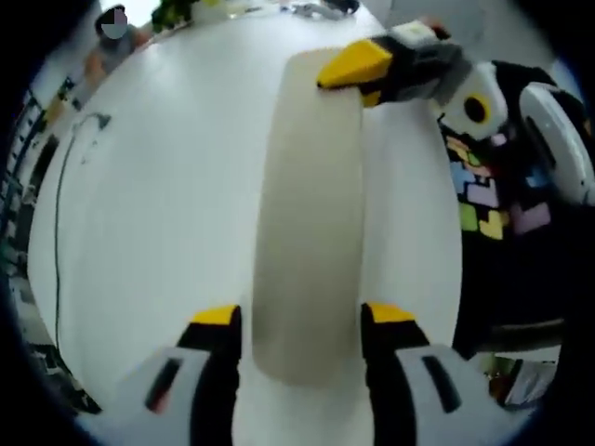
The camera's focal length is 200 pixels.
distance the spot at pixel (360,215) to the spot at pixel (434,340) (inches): 5.9
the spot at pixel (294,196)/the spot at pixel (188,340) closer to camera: spot at pixel (188,340)
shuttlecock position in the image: no shuttlecock in view
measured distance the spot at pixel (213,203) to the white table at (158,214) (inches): 2.5
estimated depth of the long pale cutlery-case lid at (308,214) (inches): 3.9
